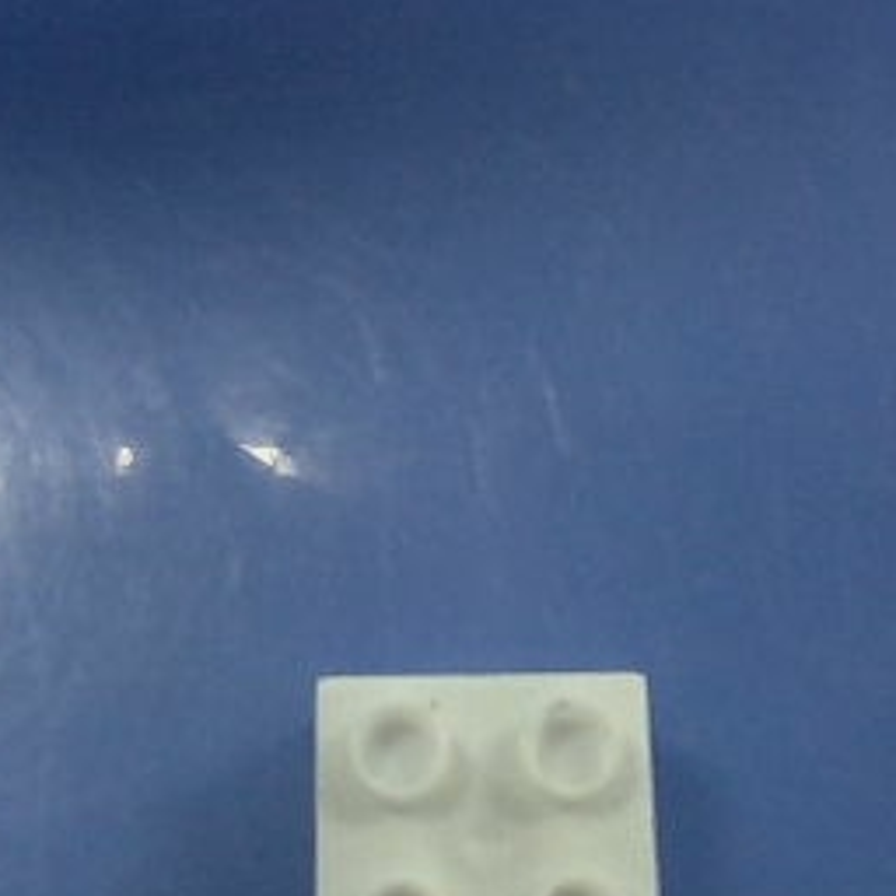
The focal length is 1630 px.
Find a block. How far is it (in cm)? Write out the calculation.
Pixel: (484, 803)
Edges: (318, 849), (654, 844)
Size in the image = sqrt((654 - 318)^2 + (849 - 844)^2) = 336 px
Actual size: about 3.1 cm
Depth = focal length * actual size / size in the image = 1630 * 3.1 / 336 = 15.0 cm
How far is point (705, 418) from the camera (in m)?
0.186
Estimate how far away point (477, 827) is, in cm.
15.2
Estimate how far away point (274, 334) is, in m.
0.189
